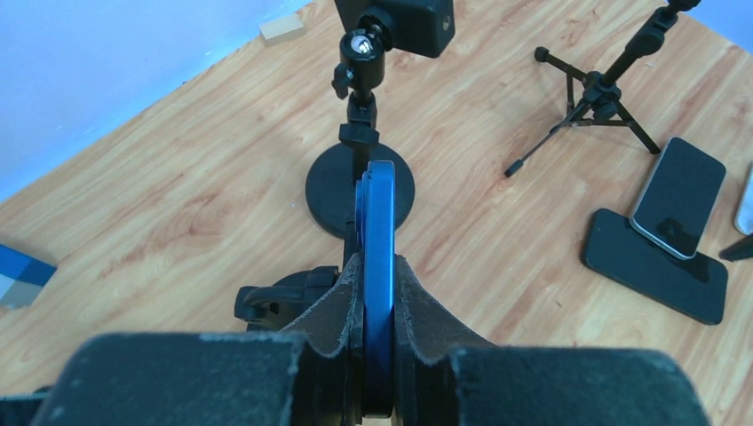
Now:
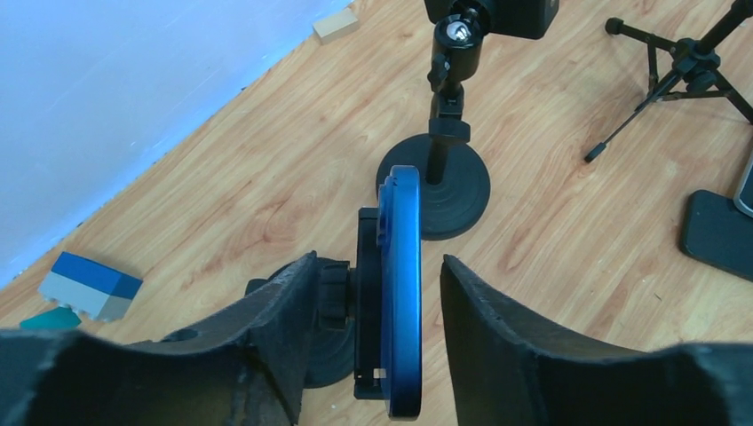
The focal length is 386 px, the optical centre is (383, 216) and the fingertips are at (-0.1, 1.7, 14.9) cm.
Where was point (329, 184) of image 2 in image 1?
[261, 182]
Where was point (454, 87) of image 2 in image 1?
[365, 95]
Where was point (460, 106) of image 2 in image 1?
[371, 113]
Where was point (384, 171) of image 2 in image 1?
[314, 173]
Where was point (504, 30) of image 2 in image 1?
[406, 47]
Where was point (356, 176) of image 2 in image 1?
[288, 176]
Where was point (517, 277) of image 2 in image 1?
[433, 279]
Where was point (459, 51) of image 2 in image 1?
[362, 63]
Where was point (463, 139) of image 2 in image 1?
[374, 145]
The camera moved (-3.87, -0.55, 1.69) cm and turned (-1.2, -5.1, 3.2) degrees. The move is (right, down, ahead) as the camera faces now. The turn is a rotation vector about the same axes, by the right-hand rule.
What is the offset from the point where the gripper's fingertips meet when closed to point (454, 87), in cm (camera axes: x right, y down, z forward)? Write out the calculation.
In image 1: (365, 95)
Lens distortion: small
Corrected for the turn = (365, 95) rotated by (1.2, 5.1, -3.2) degrees = (392, 86)
Disparity in x = 392 − 454 = -62 px
Pixels from centre = 392 − 383 = 9 px
Depth = (focal length × move right − pixels from centre × move ahead) / disparity = (386 × (-3.87) − 9 × 1.69) / (-62) = (-1493.82 − 15.21) / (-62) = -1509.03 / (-62) = 24.3 cm
Right of the camera = (x − centre x) × depth / focal length = (454 − 383) × 24.3 / 386 = 4.5 cm
Down from the camera = (y − centre y) × depth / focal length = (87 − 216) × 24.3 / 386 = -8.1 cm
Offset = (right, down, depth) − fingertips = (4.5, -8.1, 24.3) − (-0.1, 1.7, 14.9) = (4.6, -9.8, 9.4) cm
Is that point where the fingertips would close? no
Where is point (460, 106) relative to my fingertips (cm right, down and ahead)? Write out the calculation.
In image 1: (371, 113)
Lens distortion: small
Corrected for the turn = (371, 113) rotated by (1.2, 5.1, -3.2) degrees = (399, 104)
Disparity in x = 399 − 460 = -61 px
Pixels from centre = 399 − 383 = 16 px
Depth = (focal length × move right − pixels from centre × move ahead) / disparity = (386 × (-3.87) − 16 × 1.69) / (-61) = (-1493.82 − 27.04) / (-61) = -1520.86 / (-61) = 24.9 cm
Right of the camera = (x − centre x) × depth / focal length = (460 − 383) × 24.9 / 386 = 5.0 cm
Down from the camera = (y − centre y) × depth / focal length = (106 − 216) × 24.9 / 386 = -7.1 cm
Offset = (right, down, depth) − fingertips = (5.0, -7.1, 24.9) − (-0.1, 1.7, 14.9) = (5.1, -8.8, 10.0) cm
Is that point where the fingertips would close? no
